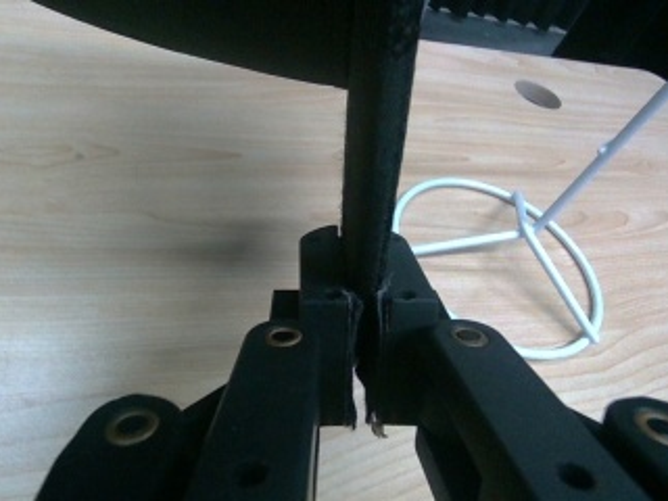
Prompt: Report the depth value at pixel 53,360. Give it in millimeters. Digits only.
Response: 172

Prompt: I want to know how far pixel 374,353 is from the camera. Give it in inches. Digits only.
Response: 3.3

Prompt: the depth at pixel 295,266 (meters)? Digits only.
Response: 0.237

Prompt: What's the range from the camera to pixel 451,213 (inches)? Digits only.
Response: 11.9

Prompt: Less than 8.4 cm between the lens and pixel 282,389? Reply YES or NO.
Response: YES

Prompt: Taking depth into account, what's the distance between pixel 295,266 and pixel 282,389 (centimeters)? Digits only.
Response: 17.6

